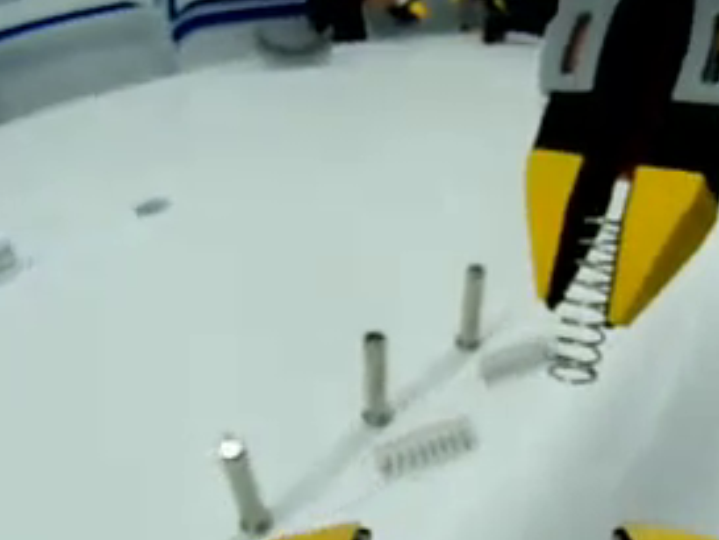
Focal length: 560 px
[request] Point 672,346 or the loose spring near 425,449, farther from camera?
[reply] point 672,346
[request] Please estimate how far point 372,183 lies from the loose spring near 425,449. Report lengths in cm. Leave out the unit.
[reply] 35.1
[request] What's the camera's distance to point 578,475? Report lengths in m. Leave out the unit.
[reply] 0.256
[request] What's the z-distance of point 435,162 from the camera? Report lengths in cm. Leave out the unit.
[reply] 63.2
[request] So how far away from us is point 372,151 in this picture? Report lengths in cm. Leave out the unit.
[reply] 65.9
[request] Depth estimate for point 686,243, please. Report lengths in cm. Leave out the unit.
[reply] 13.2
